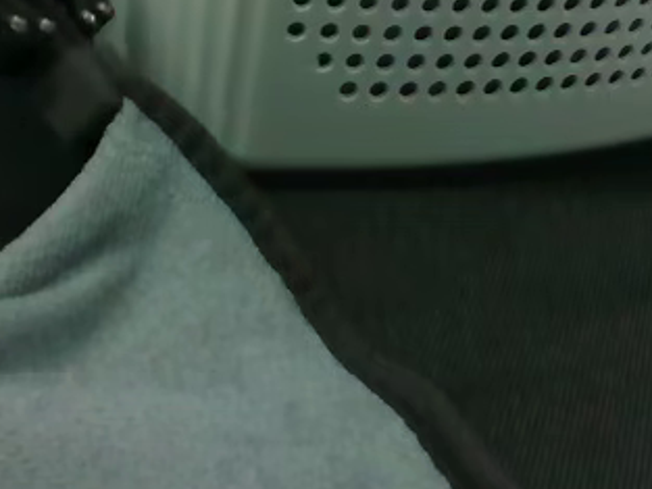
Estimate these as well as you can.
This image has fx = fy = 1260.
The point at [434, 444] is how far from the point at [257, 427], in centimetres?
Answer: Straight line: 4.4 centimetres.
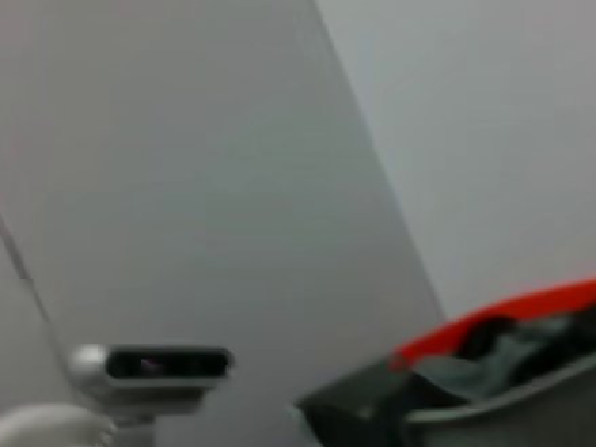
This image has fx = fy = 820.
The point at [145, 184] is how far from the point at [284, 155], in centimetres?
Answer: Straight line: 15.5 centimetres.
